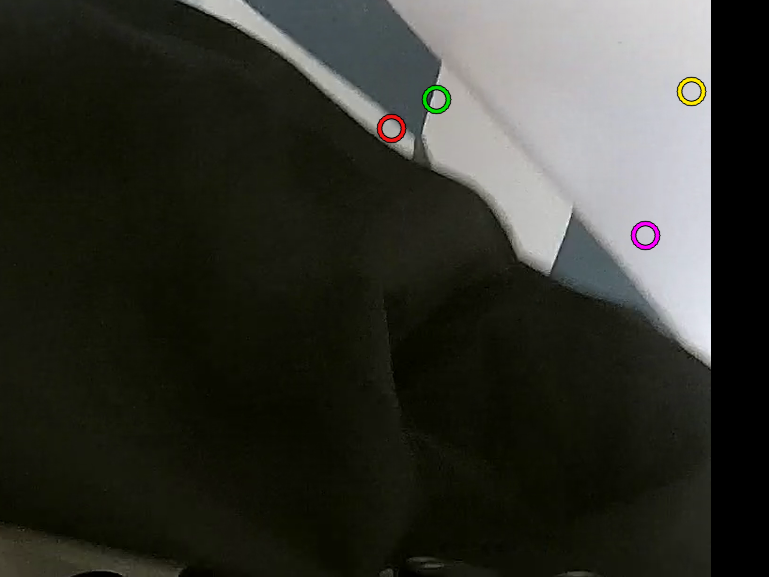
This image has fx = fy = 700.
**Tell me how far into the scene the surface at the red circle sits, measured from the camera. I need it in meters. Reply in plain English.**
Roughly 0.281 meters.

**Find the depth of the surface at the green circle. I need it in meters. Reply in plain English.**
I'd estimate 0.311 meters.

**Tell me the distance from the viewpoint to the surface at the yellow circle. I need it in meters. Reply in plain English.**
Roughly 0.288 meters.

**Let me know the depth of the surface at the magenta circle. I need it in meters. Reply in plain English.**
Approximately 0.333 meters.

